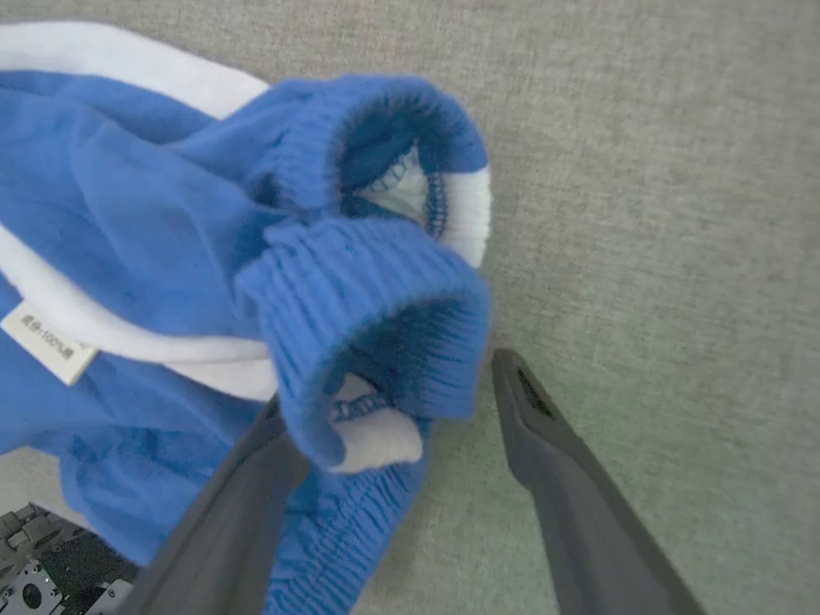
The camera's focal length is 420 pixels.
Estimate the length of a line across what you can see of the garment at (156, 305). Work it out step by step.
Physical size: about 12.4 cm
Edges: (116, 546), (198, 59)
Size in pixels = sqrt((198 - 116)^2 + (546 - 59)^2) = 494 px
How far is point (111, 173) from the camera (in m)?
0.081
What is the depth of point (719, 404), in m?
0.097
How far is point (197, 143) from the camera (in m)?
0.083
